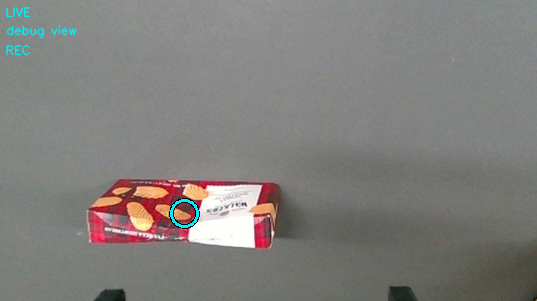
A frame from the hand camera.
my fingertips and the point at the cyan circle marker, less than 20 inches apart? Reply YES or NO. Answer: YES.
